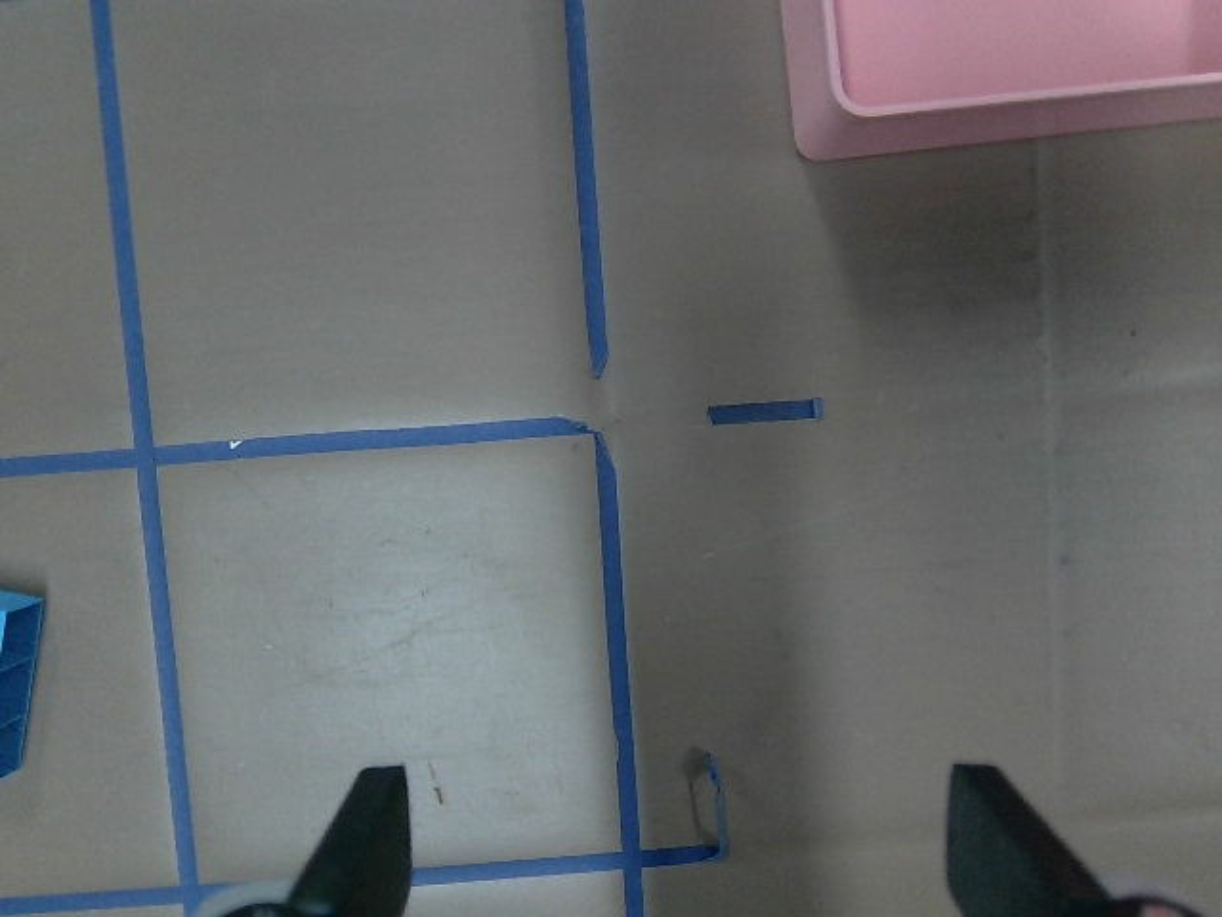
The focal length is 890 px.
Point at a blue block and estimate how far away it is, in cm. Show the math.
Pixel: (20, 610)
Edges: (21, 595), (21, 761)
Size in pixels = 761 - 595 = 166 px
Real size ≈ 9.1 cm
Depth = focal length * real size / size in pixels = 890 * 9.1 / 166 = 48.8 cm
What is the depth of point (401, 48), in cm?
45.3
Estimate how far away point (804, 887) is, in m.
0.489
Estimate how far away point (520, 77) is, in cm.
45.6
